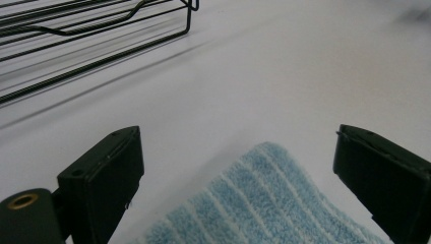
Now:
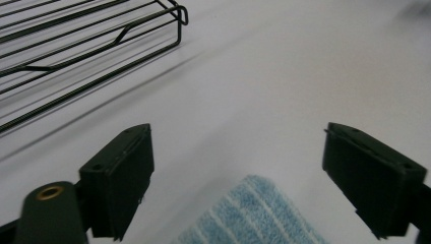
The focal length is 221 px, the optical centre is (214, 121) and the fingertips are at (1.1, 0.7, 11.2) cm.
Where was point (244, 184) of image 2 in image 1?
[256, 148]
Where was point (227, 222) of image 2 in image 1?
[238, 183]
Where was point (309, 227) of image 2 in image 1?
[322, 195]
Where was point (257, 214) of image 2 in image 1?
[270, 177]
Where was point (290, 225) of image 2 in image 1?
[303, 190]
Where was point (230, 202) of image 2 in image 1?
[241, 165]
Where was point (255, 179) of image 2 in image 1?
[267, 144]
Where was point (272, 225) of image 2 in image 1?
[286, 189]
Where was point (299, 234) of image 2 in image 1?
[312, 200]
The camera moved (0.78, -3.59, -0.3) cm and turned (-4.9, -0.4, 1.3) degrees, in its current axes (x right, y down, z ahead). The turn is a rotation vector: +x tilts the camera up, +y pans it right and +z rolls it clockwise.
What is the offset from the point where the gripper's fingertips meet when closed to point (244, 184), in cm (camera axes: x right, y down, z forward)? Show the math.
Same point in image 1: (256, 148)
Lens distortion: small
With the camera's turn undone = (256, 148) rotated by (4.9, 0.4, -1.3) degrees = (258, 128)
Shift in y = 128 - 184 = -56 px
Pixels from centre = 128 - 121 = 7 px
Depth = (focal length * move down - pixels from centre * move ahead) / shift = (221 * (-3.59) - 7 * (-0.3)) / (-56) = (-793.39 - (-2.1)) / (-56) = -791.29 / (-56) = 14.1 cm
Right of the camera = (x - centre x) * depth / focal length = (244 - 214) * 14.1 / 221 = 1.9 cm
Down from the camera = (y - centre y) * depth / focal length = (184 - 121) * 14.1 / 221 = 4.0 cm
Offset = (right, down, depth) - fingertips = (1.9, 4.0, 14.1) - (1.1, 0.7, 11.2) = (0.8, 3.3, 2.9) cm
Between the fingers? no
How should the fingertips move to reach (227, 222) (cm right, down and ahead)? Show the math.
Same point in image 1: (238, 183)
Lens distortion: small
With the camera's turn undone = (238, 183) rotated by (4.9, 0.4, -1.3) degrees = (240, 163)
Shift in y = 163 - 222 = -59 px
Pixels from centre = 163 - 121 = 42 px
Depth = (focal length * move down - pixels from centre * move ahead) / shift = (221 * (-3.59) - 42 * (-0.3)) / (-59) = (-793.39 - (-12.6)) / (-59) = -780.79 / (-59) = 13.2 cm
Right of the camera = (x - centre x) * depth / focal length = (227 - 214) * 13.2 / 221 = 0.8 cm
Down from the camera = (y - centre y) * depth / focal length = (222 - 121) * 13.2 / 221 = 6.0 cm
Offset = (right, down, depth) - fingertips = (0.8, 6.0, 13.2) - (1.1, 0.7, 11.2) = (-0.3, 5.3, 2.0) cm
Between the fingers? no
